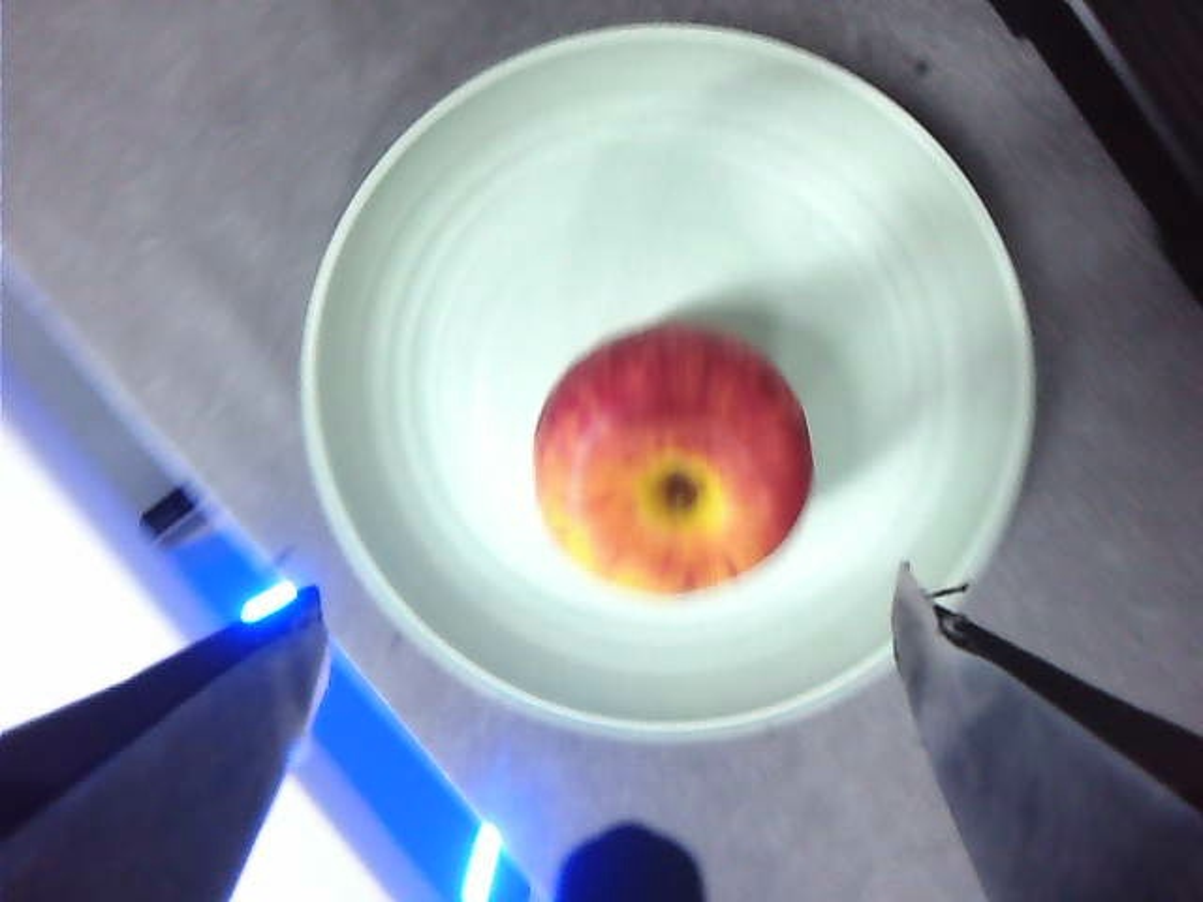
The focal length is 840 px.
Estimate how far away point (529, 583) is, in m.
0.27
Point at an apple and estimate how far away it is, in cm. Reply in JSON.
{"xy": [673, 468], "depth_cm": 20.0}
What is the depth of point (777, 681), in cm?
25.9
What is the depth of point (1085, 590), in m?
0.26
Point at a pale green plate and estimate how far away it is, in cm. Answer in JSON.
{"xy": [621, 179], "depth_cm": 24.3}
